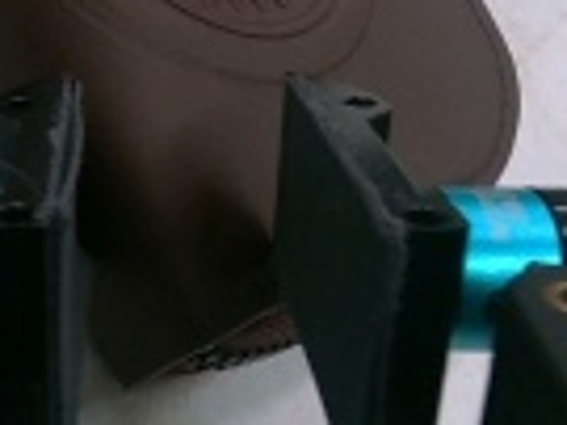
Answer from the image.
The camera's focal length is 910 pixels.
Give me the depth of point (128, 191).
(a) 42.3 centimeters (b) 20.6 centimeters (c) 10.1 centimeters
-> (c) 10.1 centimeters
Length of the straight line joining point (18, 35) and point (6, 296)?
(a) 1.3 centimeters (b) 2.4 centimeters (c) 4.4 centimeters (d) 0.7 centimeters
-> (c) 4.4 centimeters
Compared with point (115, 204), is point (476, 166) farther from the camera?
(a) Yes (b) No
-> (a) Yes
